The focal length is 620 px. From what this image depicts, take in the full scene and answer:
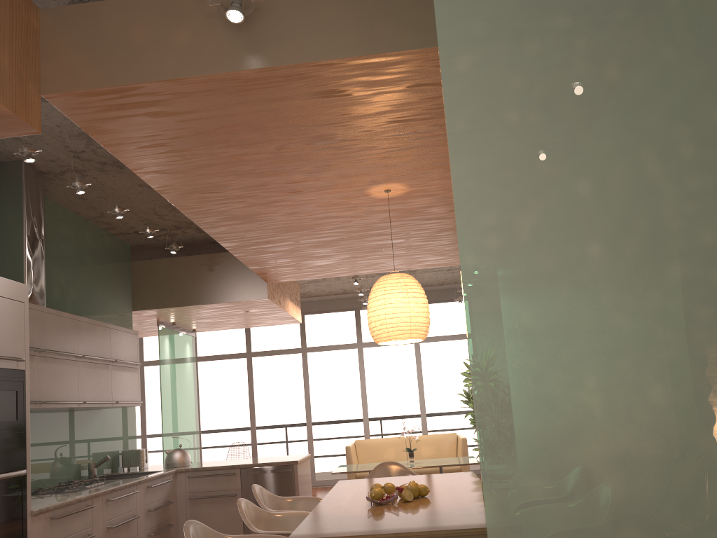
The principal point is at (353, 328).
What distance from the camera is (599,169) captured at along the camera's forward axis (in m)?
1.34

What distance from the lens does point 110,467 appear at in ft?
20.2

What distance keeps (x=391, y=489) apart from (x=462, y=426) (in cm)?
727

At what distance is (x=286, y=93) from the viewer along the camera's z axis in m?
2.80

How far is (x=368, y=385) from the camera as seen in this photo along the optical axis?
1104 cm

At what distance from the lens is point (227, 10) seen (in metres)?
2.41

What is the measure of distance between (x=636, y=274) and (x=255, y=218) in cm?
356

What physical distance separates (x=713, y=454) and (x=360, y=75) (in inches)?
82.6

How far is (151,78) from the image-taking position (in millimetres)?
2615

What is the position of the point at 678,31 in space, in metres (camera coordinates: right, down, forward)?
(0.71, -0.66, 1.36)

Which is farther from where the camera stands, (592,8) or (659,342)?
(592,8)

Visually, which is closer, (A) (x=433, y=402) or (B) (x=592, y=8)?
(B) (x=592, y=8)

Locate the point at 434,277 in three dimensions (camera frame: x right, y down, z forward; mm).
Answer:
(1351, -860, 10369)

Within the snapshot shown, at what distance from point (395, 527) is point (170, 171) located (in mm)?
2327

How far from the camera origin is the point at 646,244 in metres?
1.31

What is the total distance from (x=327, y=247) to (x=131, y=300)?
2716 millimetres

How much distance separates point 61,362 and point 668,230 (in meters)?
4.54

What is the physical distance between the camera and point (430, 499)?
11.6ft

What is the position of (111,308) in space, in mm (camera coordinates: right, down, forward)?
(-2540, -215, 6478)

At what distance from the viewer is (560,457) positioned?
1279 millimetres

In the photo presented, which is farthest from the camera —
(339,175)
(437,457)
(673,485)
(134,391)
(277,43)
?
(437,457)

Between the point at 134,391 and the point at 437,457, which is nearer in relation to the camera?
the point at 134,391

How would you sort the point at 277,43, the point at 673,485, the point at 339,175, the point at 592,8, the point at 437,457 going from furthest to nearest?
the point at 437,457
the point at 339,175
the point at 277,43
the point at 592,8
the point at 673,485
